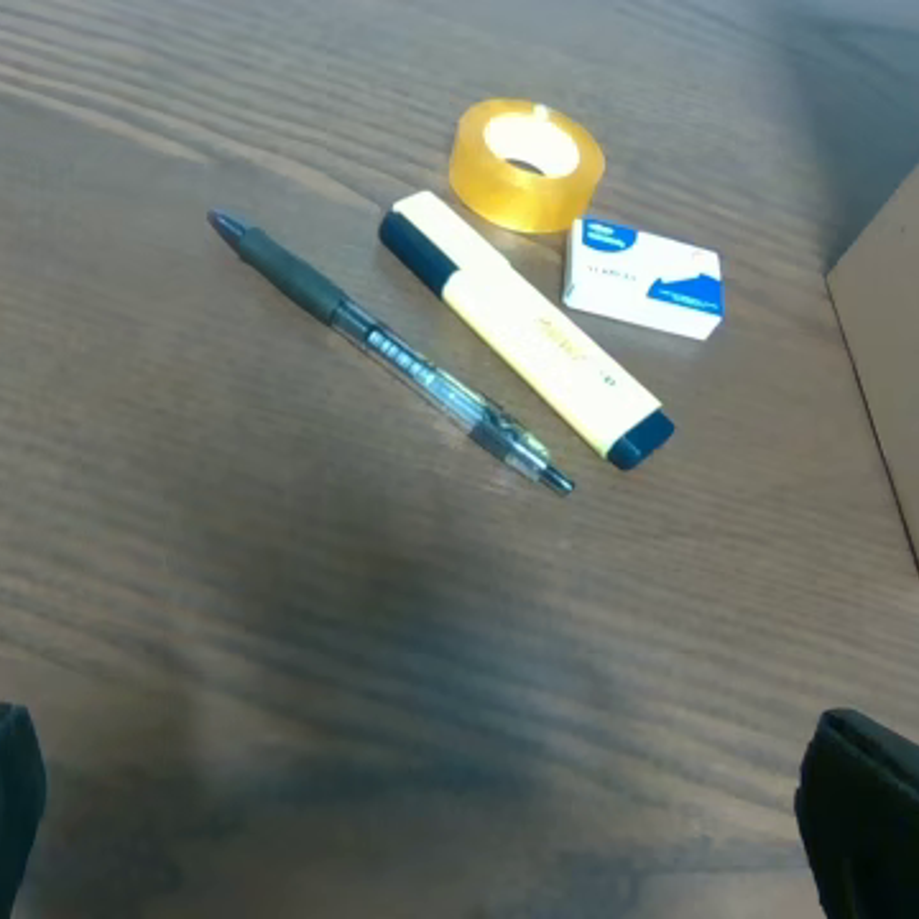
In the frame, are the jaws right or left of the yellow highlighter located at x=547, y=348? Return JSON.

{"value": "left"}

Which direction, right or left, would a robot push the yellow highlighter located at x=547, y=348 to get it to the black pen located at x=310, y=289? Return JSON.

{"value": "left"}

